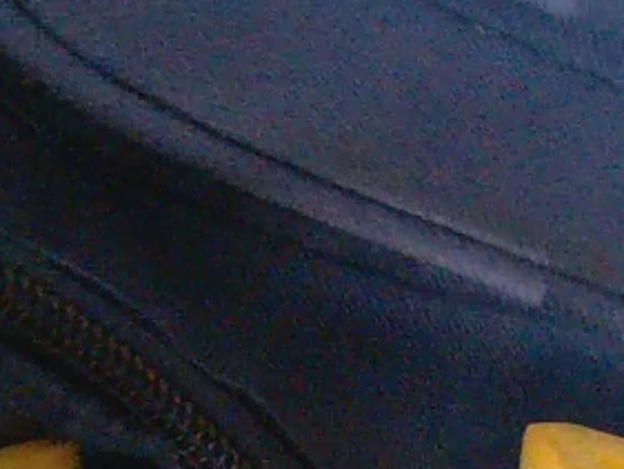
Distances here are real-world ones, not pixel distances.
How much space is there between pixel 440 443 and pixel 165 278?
0.04 meters

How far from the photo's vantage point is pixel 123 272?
104mm

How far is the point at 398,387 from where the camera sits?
0.11m

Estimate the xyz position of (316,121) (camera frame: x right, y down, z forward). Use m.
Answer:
(0.001, -0.014, 0.107)

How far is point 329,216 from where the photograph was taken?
0.11 meters

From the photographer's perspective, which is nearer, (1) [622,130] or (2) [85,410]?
(2) [85,410]

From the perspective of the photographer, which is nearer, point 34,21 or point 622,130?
point 34,21

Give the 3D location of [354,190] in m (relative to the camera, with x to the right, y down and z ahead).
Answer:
(0.005, -0.006, 0.109)

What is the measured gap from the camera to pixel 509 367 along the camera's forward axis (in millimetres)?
116

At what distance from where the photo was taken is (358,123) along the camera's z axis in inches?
4.29

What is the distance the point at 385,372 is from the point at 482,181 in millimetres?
28

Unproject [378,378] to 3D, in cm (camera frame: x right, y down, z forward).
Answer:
(0.8, 1.8, 11.2)

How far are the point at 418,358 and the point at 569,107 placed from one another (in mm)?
40

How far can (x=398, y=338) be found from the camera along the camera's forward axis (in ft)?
0.37

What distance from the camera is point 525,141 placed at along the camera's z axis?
116 mm

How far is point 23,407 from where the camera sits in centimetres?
8.8

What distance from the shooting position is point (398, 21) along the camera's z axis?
11.1cm

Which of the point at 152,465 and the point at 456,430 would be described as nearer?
the point at 152,465

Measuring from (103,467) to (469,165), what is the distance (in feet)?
0.19

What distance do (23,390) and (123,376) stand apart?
1.2 cm

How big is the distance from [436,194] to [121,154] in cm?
4.0
